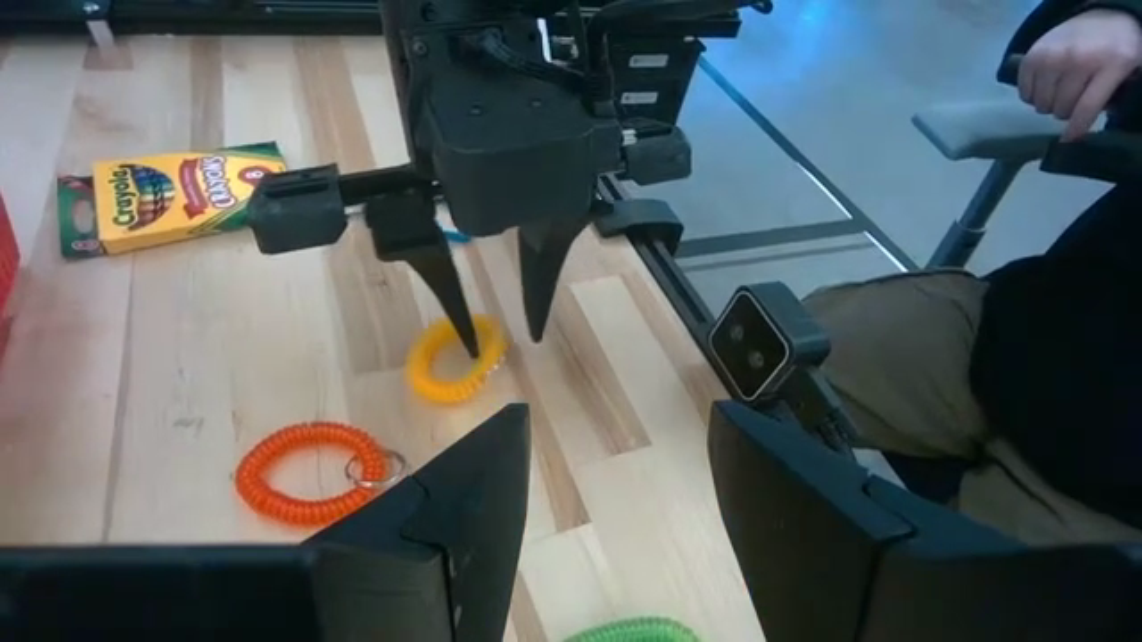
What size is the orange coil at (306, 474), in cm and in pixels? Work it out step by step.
Real size: about 5.7 cm
Edges: (236, 474), (384, 474)
Apparent size = 384 - 236 = 148 px
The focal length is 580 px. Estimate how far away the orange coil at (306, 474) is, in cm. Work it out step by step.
Depth = focal length * real size / apparent size = 580 * 5.7 / 148 = 22.3 cm
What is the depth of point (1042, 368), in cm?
42.7
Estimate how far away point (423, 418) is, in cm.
26.4
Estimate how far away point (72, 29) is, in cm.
42.6
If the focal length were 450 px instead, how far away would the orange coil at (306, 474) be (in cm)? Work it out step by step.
Depth = focal length * real size / apparent size = 450 * 5.7 / 148 = 17.3 cm
